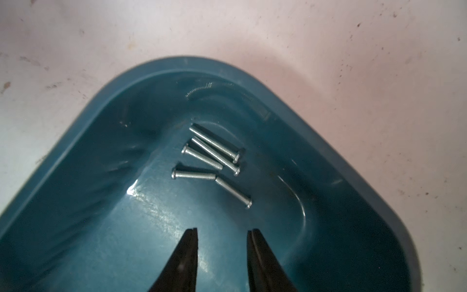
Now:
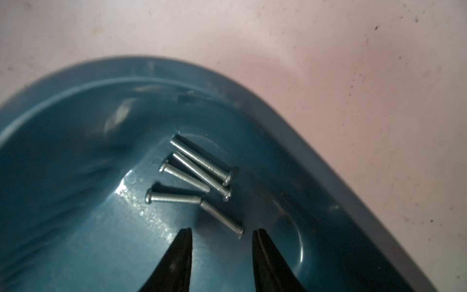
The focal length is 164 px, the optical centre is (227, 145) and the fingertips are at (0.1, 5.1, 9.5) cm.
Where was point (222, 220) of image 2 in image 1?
[233, 193]
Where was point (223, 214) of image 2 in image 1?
[234, 188]
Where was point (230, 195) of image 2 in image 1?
[239, 171]
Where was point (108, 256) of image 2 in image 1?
[137, 229]
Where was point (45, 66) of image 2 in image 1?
[94, 75]
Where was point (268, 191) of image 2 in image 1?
[272, 168]
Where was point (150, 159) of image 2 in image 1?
[173, 144]
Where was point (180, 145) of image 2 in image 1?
[197, 131]
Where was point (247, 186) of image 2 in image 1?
[253, 163]
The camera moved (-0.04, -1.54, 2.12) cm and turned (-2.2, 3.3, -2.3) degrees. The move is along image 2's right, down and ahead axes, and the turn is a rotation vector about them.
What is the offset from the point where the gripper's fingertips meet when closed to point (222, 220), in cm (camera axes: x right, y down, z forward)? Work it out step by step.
Same point in image 1: (233, 193)
Lens distortion: small
Corrected for the turn = (233, 193) rotated by (2.2, -3.3, 2.3) degrees = (222, 186)
Disparity in y = 186 - 220 = -34 px
Pixels from centre = 186 - 145 = 41 px
Depth = (focal length × move down - pixels from centre × move ahead) / disparity = (164 × (-1.54) - 41 × 2.12) / (-34) = (-252.56 - 86.92) / (-34) = -339.48 / (-34) = 10.0 cm
Right of the camera ≈ -0.3 cm
Down from the camera ≈ 4.3 cm
From the fingertips = (right, down, depth) - fingertips = (-0.3, 4.3, 10.0) - (0.1, 5.1, 9.5) = (-0.4, -0.8, 0.5) cm
Between the fingers? maybe
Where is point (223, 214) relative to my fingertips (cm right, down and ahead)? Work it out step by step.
Same point in image 1: (234, 188)
Lens distortion: small
Corrected for the turn = (234, 188) rotated by (2.2, -3.3, 2.3) degrees = (223, 181)
Disparity in y = 181 - 214 = -33 px
Pixels from centre = 181 - 145 = 36 px
Depth = (focal length × move down - pixels from centre × move ahead) / disparity = (164 × (-1.54) - 36 × 2.12) / (-33) = (-252.56 - 76.32) / (-33) = -328.88 / (-33) = 10.0 cm
Right of the camera ≈ -0.2 cm
Down from the camera ≈ 3.9 cm
From the fingertips = (right, down, depth) - fingertips = (-0.2, 3.9, 10.0) - (0.1, 5.1, 9.5) = (-0.3, -1.2, 0.5) cm
Between the fingers? maybe
